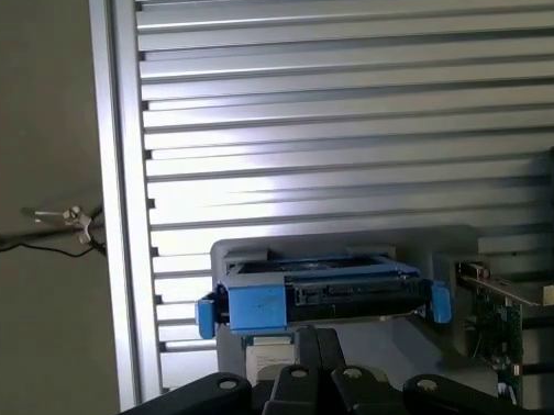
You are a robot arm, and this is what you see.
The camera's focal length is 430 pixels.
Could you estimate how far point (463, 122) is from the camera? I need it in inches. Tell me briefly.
13.9 inches.
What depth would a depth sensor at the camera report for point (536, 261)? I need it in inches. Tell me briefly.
Close to 13.9 inches.
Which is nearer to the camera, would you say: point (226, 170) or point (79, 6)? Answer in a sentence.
It's point (226, 170).
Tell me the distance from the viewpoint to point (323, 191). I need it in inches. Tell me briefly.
13.9 inches or so.
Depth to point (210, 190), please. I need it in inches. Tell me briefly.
14.0 inches, roughly.
